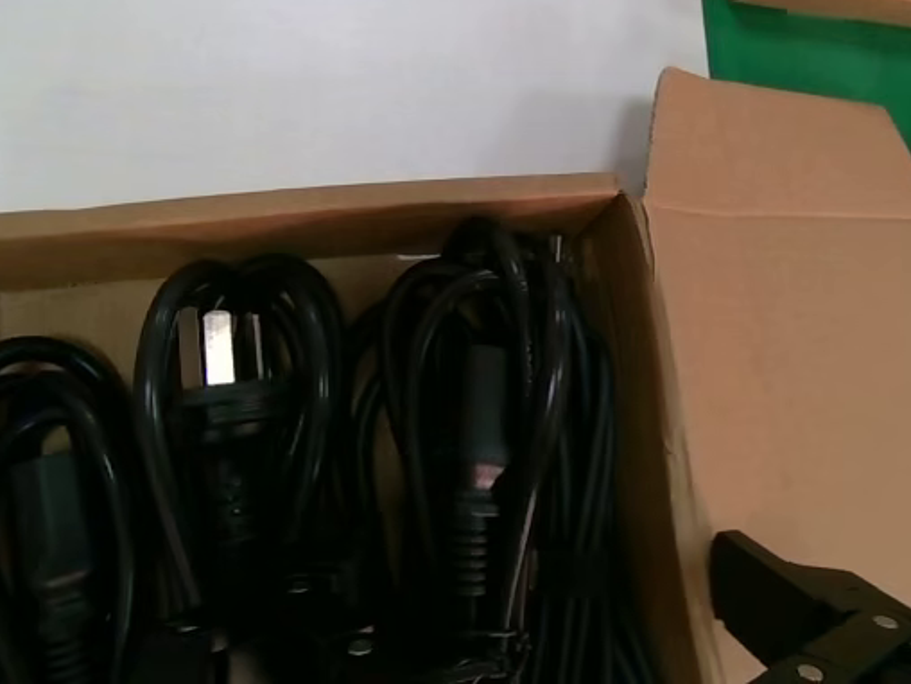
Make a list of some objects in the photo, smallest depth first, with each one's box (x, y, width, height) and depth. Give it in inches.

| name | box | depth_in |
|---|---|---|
| black power cable | [353, 219, 296, 465] | 6.9 |
| black power cable | [133, 255, 229, 390] | 6.9 |

